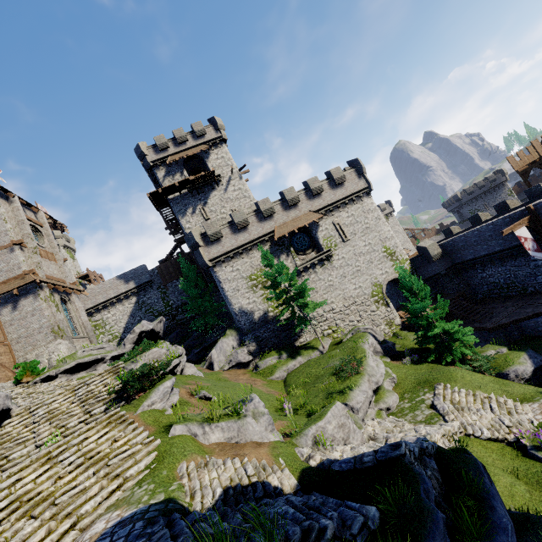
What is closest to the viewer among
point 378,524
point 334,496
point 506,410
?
point 378,524

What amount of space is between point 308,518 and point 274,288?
63.1 ft

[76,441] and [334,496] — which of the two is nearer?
[334,496]

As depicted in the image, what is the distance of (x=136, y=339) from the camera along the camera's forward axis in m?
25.5

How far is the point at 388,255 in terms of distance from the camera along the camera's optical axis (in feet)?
96.8

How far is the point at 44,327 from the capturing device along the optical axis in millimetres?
21047

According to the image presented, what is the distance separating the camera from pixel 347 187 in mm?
30203

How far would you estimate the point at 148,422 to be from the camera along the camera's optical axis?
1004 cm

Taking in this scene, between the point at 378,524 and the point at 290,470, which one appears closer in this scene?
the point at 378,524

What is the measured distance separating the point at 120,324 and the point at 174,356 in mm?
26449

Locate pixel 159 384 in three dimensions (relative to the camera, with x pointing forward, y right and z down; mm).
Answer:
(11812, -4854, 4965)

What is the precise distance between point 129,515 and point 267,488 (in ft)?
10.4

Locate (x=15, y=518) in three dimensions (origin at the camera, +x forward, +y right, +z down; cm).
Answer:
(648, -610, 592)

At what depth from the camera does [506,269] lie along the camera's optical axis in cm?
2448

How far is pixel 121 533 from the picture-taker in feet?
17.2

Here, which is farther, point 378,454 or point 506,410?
point 506,410

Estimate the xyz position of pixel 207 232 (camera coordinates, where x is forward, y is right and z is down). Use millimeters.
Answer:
(26641, -6286, -3788)

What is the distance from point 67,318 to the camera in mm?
24203

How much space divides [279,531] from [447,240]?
30924 millimetres

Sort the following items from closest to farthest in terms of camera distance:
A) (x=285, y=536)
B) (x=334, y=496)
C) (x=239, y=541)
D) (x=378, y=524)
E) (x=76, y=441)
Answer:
1. (x=239, y=541)
2. (x=285, y=536)
3. (x=378, y=524)
4. (x=334, y=496)
5. (x=76, y=441)

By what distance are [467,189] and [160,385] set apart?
7865cm

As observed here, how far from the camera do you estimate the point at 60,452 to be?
8.52 meters

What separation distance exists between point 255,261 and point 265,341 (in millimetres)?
7999
